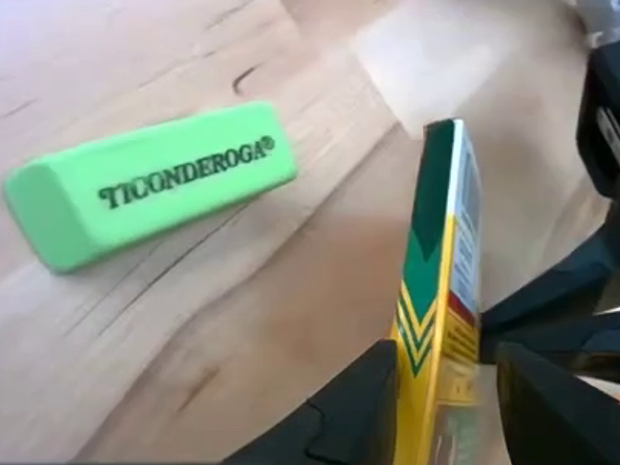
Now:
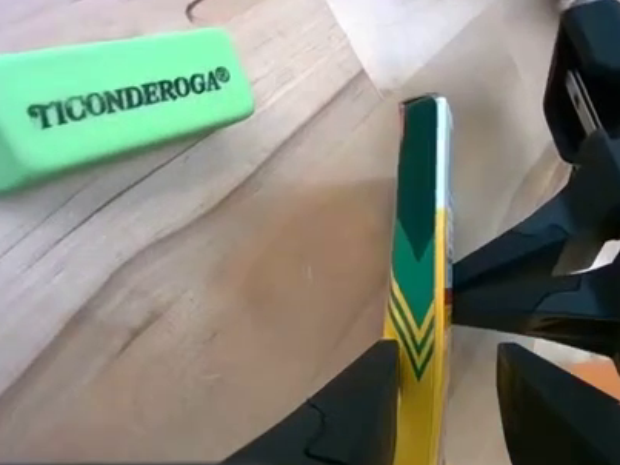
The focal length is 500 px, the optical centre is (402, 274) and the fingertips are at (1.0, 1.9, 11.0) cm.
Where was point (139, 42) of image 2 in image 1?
[193, 121]
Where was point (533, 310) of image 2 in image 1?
[576, 349]
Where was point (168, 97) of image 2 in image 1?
[219, 169]
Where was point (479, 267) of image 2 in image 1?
[518, 308]
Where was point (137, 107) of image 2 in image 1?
[193, 180]
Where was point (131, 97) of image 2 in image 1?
[187, 172]
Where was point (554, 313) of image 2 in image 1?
[598, 351]
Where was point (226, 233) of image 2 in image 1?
[275, 289]
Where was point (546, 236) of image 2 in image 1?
[587, 273]
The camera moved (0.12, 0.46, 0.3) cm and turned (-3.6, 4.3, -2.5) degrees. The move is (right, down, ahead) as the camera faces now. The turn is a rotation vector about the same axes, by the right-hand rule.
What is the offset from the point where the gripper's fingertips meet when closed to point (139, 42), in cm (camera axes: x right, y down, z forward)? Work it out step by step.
In image 1: (193, 121)
Lens distortion: small, but the point shifts too little to triangulate reliably
Depth ~ 9.9 cm
Right of the camera = (x - centre x) * depth / focal length = (139 - 402) * 9.9 / 500 = -5.2 cm
Down from the camera = (y - centre y) * depth / focal length = (42 - 274) * 9.9 / 500 = -4.6 cm
Offset = (right, down, depth) - fingertips = (-5.2, -4.6, 9.9) - (1.0, 1.9, 11.0) = (-6.2, -6.5, -1.1) cm
Between the fingers? no
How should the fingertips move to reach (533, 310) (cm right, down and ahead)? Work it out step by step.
In image 1: (576, 349)
Lens distortion: small, but the point shifts too little to triangulate reliably
Depth ~ 15.7 cm
Right of the camera = (x - centre x) * depth / focal length = (533 - 402) * 15.7 / 500 = 4.1 cm
Down from the camera = (y - centre y) * depth / focal length = (310 - 274) * 15.7 / 500 = 1.1 cm
Offset = (right, down, depth) - fingertips = (4.1, 1.1, 15.7) - (1.0, 1.9, 11.0) = (3.1, -0.8, 4.7) cm
Between the fingers? no
